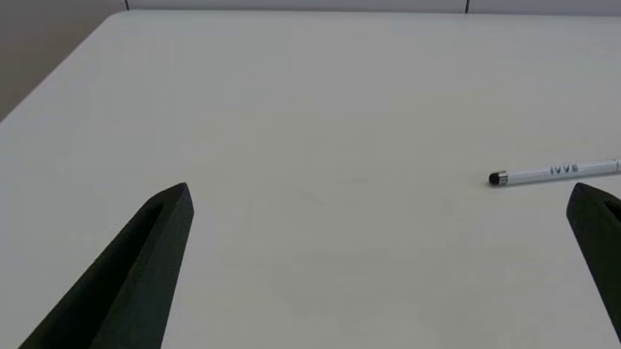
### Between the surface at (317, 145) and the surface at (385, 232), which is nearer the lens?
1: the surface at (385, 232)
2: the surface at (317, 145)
1

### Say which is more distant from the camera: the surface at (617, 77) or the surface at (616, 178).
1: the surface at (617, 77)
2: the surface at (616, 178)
1

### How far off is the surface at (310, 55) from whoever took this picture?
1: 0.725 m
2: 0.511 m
2

